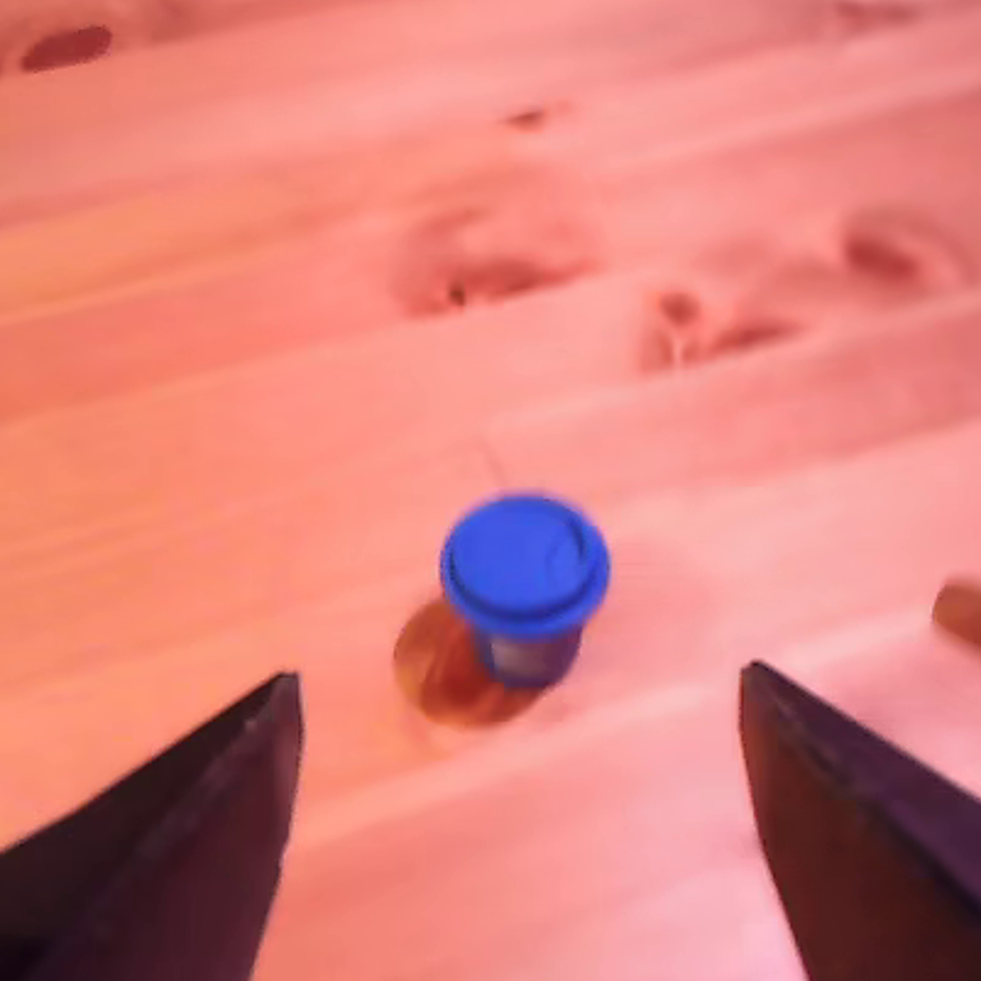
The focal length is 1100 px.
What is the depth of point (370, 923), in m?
0.232
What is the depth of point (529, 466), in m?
0.306
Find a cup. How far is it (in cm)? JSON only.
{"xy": [527, 563], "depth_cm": 23.6}
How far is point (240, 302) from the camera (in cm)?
35.3
